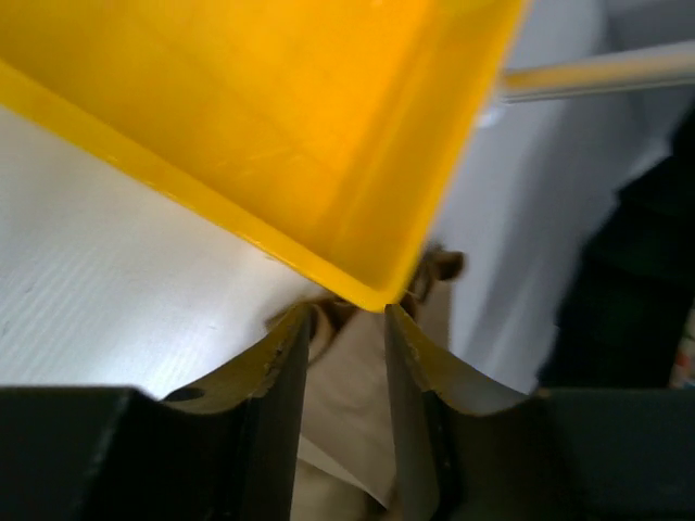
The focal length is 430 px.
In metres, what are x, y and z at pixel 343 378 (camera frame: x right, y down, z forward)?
(-0.003, 0.079, 0.283)

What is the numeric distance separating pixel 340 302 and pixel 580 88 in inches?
8.23

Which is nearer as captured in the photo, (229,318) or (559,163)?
(229,318)

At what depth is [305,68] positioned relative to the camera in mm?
258

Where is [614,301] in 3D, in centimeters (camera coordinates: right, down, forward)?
(28.8, 4.5, 45.8)

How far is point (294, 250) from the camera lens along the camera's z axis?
21.0cm

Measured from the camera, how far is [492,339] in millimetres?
422

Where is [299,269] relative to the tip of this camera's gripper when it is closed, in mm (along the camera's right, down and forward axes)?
(-23, -13, 63)

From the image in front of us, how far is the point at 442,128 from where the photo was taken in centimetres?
28.0

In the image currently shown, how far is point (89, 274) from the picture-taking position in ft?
0.653

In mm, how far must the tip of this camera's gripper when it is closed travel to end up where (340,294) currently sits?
80

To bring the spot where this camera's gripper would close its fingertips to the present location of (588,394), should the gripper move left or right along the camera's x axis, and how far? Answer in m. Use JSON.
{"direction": "right", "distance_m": 0.022}

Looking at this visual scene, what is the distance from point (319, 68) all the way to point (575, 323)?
0.403m

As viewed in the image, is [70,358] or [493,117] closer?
[70,358]

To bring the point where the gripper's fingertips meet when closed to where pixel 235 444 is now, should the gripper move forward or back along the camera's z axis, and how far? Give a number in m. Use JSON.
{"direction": "back", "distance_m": 0.096}

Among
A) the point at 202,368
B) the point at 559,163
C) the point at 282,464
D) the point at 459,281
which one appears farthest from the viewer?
the point at 559,163

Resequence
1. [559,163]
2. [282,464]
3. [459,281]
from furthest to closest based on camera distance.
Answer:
[559,163] → [459,281] → [282,464]

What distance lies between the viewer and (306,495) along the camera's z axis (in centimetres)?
28.6

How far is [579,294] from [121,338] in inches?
18.69

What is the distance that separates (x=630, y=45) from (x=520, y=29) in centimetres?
21.3

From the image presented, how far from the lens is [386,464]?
0.979ft

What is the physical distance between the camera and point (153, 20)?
20.6 centimetres

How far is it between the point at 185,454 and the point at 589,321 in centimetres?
51.8

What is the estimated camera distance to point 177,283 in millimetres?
224

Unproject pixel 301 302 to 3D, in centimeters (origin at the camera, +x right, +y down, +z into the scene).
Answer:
(-3.0, 2.7, 27.5)

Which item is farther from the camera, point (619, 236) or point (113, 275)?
point (619, 236)

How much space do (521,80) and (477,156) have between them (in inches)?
3.02
